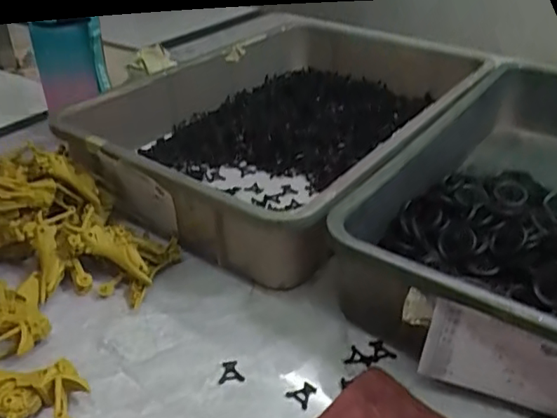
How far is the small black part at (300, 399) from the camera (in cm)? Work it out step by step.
Edges: (285, 393), (307, 409)
Actual span ≈ 2.1 cm
Apparent span = √((307 - 285)² + (409 - 393)²) = 27 px
Focal length ≈ 560 px
Distance from the camera = focal length · actual span / apparent span = 560 · 2.1 / 27 = 43.6 cm
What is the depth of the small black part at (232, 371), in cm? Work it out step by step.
Edges: (218, 380), (245, 379)
Actual span ≈ 2.2 cm
Apparent span = √((245 - 218)² + (380 - 379)²) = 27 px
Distance from the camera = focal length · actual span / apparent span = 560 · 2.2 / 27 = 45.6 cm
